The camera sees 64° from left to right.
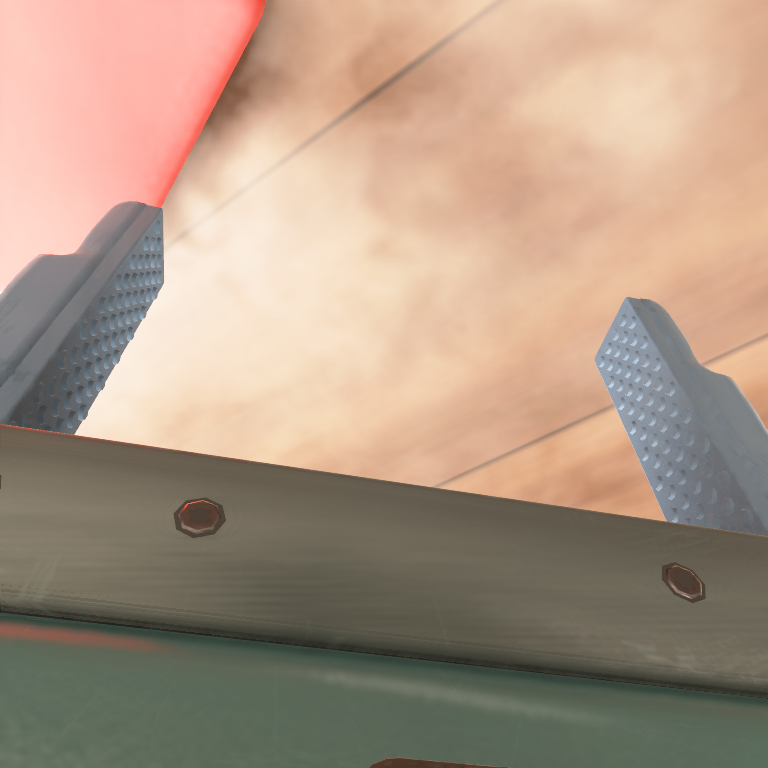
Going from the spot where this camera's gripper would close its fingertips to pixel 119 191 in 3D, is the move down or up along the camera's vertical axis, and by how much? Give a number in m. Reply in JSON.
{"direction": "up", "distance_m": 0.025}

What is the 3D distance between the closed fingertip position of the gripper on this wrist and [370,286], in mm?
51

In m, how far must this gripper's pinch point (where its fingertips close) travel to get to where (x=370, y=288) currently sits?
0.051

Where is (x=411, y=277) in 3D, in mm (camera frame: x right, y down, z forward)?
(9, -34, 198)

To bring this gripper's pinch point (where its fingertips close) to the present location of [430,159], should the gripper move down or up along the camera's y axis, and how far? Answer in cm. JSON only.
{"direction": "up", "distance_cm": 4.1}

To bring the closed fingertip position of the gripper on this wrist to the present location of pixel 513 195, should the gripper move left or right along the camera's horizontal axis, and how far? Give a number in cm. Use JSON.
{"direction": "right", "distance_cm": 3.5}

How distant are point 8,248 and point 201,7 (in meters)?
0.082

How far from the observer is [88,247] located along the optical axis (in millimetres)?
118

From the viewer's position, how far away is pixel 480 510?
0.067 metres

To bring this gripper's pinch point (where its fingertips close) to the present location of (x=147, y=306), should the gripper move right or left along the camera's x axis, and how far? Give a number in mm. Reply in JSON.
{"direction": "left", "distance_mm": 56}

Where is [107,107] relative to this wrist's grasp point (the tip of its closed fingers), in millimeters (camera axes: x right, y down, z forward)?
(-67, -40, -9)

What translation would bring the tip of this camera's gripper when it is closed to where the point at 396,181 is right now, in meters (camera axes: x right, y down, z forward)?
(0.001, -0.036, 0.028)

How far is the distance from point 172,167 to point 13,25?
0.041 m

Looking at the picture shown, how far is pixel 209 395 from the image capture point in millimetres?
228

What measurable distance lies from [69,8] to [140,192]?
4.0 cm

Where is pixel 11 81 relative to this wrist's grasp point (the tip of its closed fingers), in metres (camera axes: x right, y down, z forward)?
(-0.086, -0.045, -0.013)

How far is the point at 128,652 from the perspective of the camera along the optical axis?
4.8 cm

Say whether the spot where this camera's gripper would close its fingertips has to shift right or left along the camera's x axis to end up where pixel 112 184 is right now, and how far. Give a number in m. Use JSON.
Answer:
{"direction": "left", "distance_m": 0.070}

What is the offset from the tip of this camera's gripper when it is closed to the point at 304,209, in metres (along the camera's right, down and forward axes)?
(-0.027, -0.029, 0.033)

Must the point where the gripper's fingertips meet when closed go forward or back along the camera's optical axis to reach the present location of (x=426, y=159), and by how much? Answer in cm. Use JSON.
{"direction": "forward", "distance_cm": 2.4}
